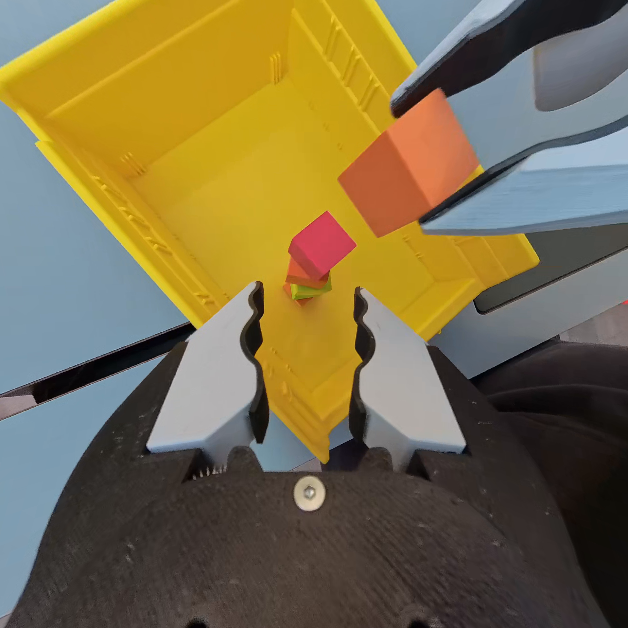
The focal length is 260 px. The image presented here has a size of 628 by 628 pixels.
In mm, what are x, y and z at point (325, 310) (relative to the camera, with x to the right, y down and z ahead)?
(12, -4, 270)

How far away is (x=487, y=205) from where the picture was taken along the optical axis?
65 mm

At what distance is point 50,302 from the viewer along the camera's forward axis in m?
0.228

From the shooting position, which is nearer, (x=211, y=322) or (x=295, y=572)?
(x=295, y=572)

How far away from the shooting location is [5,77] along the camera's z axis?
0.133 m

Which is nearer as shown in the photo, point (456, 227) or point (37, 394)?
point (456, 227)

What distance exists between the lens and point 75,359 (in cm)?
23.3

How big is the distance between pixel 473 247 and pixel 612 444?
0.194 metres

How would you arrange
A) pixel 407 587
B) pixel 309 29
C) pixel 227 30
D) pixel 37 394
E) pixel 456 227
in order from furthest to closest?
pixel 37 394 → pixel 309 29 → pixel 227 30 → pixel 456 227 → pixel 407 587

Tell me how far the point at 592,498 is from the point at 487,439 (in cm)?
24.0

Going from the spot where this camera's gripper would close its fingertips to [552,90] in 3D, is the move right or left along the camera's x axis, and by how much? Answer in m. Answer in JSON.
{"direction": "right", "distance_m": 0.083}

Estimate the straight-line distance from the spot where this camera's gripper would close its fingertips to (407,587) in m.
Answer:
0.127

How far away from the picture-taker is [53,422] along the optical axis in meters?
0.231

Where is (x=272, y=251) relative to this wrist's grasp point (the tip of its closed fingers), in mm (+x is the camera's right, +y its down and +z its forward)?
(-41, -47, 106)

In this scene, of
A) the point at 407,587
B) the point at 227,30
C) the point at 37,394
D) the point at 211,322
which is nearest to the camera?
the point at 407,587

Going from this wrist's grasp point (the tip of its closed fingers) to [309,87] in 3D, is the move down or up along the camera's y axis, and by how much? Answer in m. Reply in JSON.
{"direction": "up", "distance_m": 0.197}

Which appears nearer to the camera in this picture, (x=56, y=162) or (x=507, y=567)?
(x=507, y=567)

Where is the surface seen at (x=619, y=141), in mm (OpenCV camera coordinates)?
(59, -33, 51)

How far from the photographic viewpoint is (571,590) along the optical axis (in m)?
0.042

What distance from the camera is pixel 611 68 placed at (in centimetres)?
8.4

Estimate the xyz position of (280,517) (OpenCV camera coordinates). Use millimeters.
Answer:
(-6, 36, 47)

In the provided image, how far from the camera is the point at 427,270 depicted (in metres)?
0.289

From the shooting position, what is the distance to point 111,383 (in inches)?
9.39

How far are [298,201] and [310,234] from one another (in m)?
0.138

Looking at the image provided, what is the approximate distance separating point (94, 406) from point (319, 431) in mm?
205

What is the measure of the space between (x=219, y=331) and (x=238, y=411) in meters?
0.038

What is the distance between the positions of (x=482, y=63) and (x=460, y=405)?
91 millimetres
